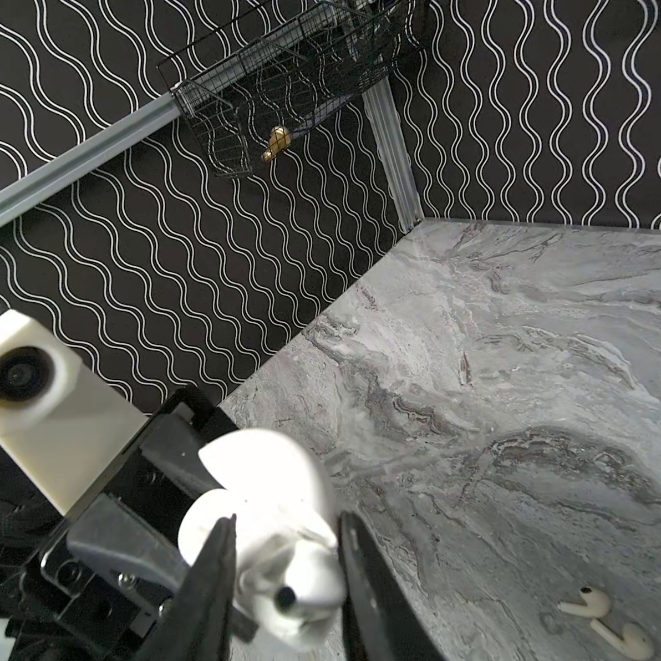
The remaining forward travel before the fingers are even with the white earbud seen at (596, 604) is 3.3 inches.
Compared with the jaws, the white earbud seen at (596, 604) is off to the right.
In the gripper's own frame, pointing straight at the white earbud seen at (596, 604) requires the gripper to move down.
